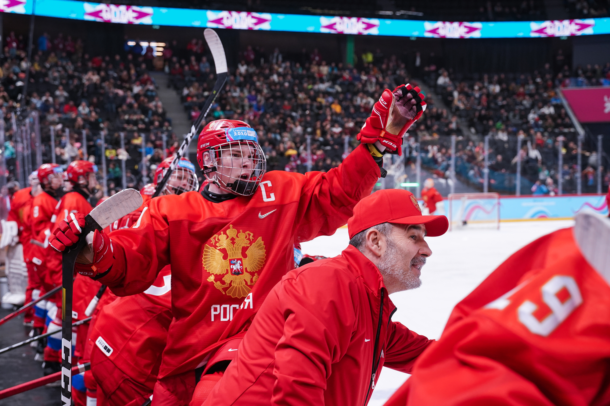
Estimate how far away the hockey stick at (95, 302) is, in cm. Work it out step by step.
Edge pixels: (105, 285), (86, 315)
True size ≈ 23.4 cm
Apparent size = √((105 − 86)² + (315 − 285)²) = 36 px
Focal length ≈ 520 px
Depth = focal length × true size / apparent size = 520 × 23.4 / 36 = 338.0 cm
